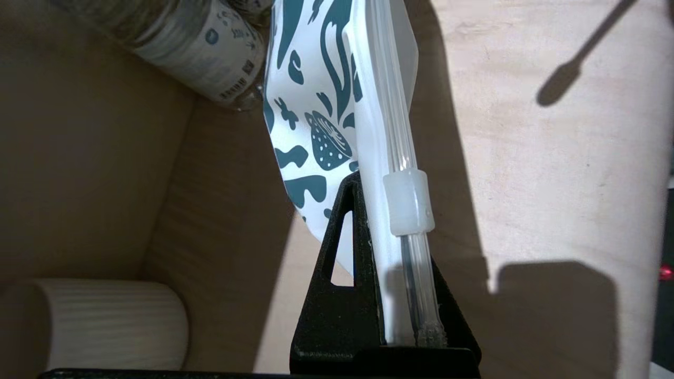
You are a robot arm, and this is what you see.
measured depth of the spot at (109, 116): 27 centimetres
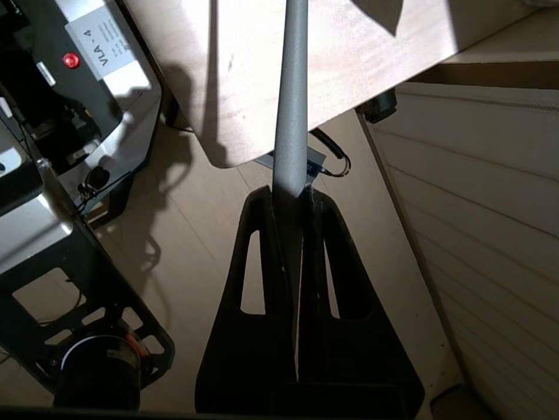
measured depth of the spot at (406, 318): 156 centimetres
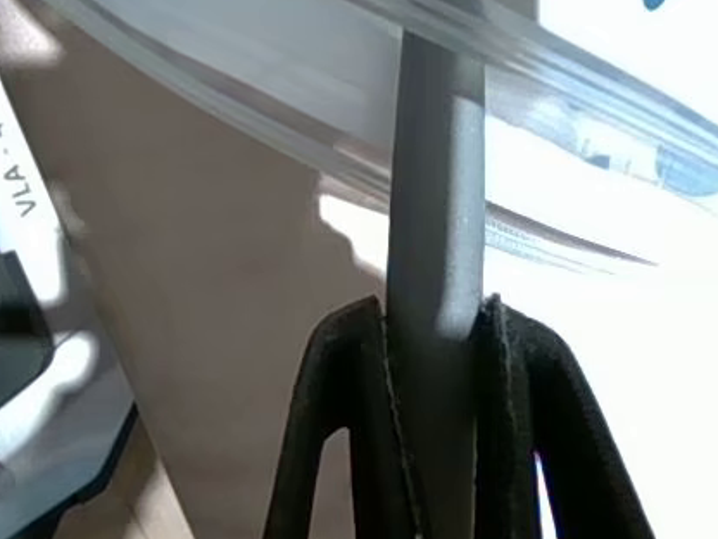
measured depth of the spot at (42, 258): 79 centimetres
